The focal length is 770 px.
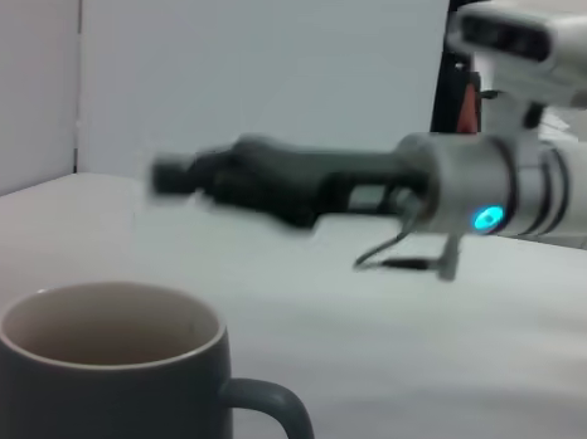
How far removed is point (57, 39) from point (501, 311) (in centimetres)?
51.9

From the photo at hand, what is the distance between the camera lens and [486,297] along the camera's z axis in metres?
0.607

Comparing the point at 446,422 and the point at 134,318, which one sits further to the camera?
the point at 446,422

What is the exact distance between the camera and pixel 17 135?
75.2 centimetres

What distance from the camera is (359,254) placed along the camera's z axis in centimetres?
68.7

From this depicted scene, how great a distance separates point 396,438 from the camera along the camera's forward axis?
38.7cm

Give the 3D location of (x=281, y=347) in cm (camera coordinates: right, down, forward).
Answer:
(-0.7, 7.9, 47.4)

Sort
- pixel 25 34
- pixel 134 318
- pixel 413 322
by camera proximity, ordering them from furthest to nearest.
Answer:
1. pixel 25 34
2. pixel 413 322
3. pixel 134 318

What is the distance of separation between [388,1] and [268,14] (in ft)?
0.400

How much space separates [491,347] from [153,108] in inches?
18.77

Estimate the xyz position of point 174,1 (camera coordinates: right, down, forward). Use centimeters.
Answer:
(-12.4, -22.8, 79.8)

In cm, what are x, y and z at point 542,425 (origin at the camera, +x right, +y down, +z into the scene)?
(13.2, 11.0, 41.6)

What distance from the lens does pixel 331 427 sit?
389 millimetres

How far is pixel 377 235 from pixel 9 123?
0.372m

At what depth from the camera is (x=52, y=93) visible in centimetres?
79.8

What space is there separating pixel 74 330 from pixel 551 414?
0.271 m

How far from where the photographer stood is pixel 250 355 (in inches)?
18.10

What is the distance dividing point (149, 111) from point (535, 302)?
17.89 inches

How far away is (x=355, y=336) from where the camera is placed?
19.84 inches

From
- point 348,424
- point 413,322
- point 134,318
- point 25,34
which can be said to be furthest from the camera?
point 25,34

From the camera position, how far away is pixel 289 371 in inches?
17.50

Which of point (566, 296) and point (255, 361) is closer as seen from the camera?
point (255, 361)
